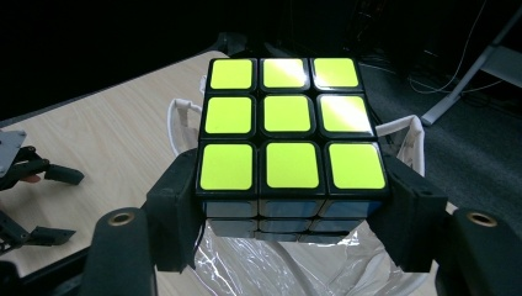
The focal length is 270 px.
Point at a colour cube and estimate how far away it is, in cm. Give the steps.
Pixel: (292, 181)
Endpoints: (198, 151), (379, 151)
Size in pixels = 379 − 198 = 181 px
Real size ≈ 5.5 cm
Distance = focal length × real size ÷ size in pixels = 270 × 5.5 ÷ 181 = 8.2 cm
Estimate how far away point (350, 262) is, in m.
0.340
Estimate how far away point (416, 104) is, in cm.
168.5
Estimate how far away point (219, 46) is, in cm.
176.8
